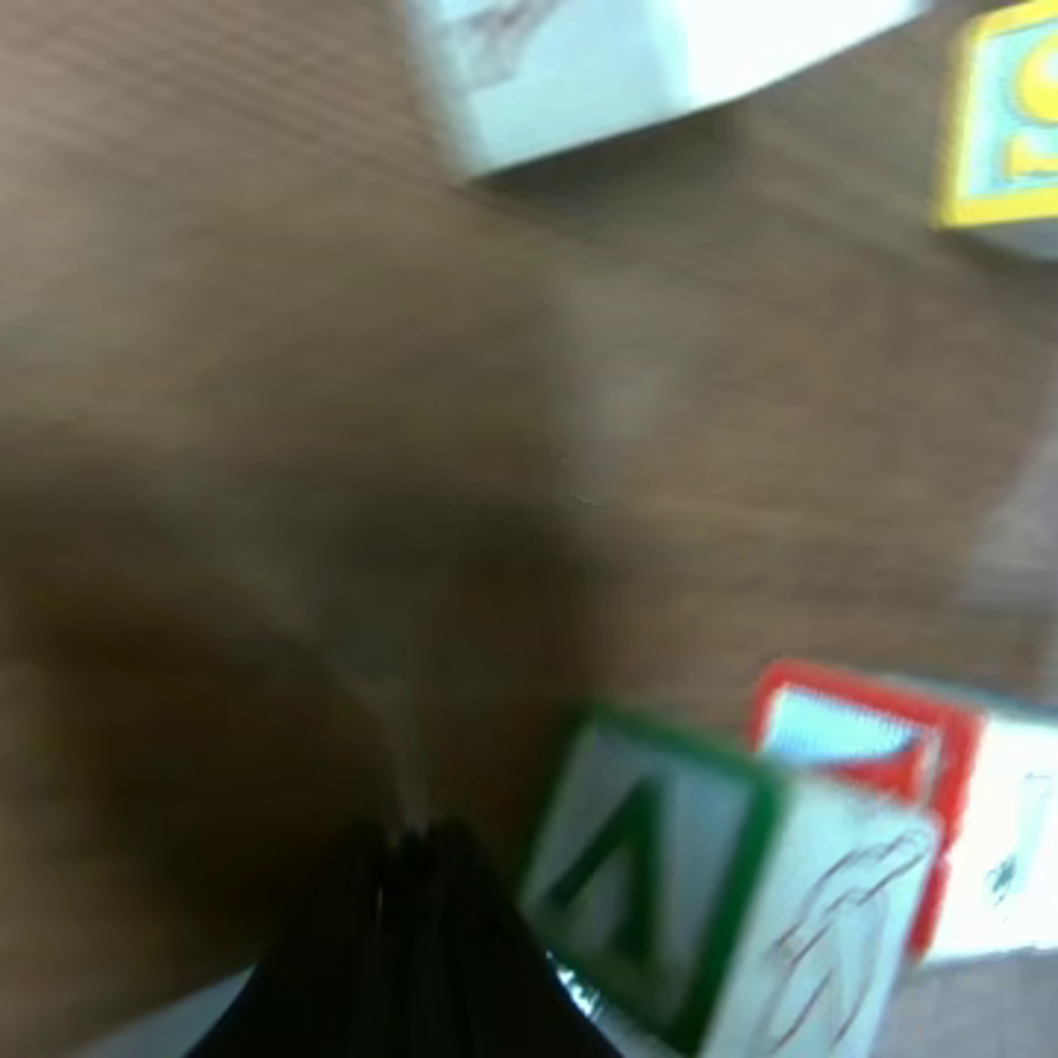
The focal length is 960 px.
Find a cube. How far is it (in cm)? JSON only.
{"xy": [730, 871], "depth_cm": 8.9}
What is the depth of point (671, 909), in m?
0.09
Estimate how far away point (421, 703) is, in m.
0.10
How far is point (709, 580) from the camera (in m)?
0.12
